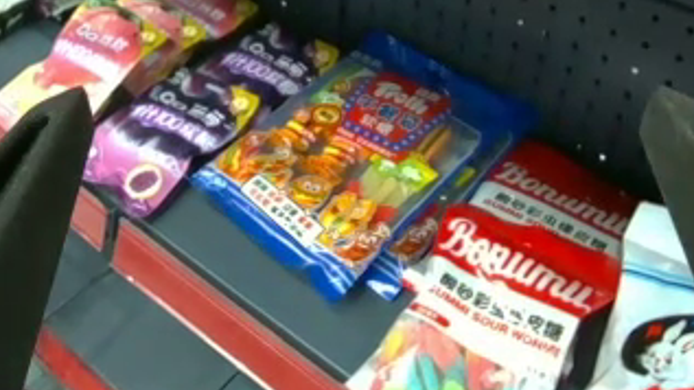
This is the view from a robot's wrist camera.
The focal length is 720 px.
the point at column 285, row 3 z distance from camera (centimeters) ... 76
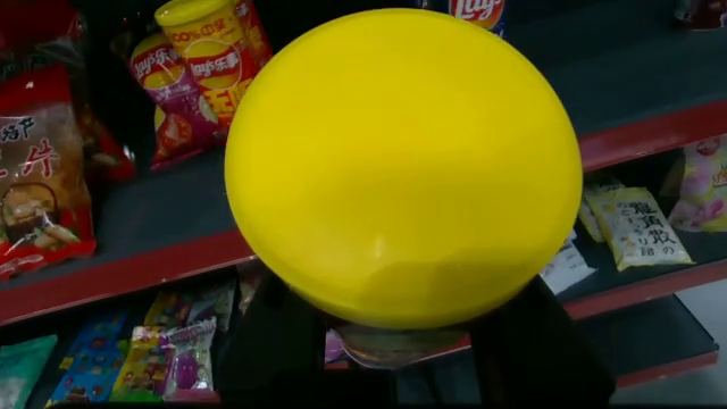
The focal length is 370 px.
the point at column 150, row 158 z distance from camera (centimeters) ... 56
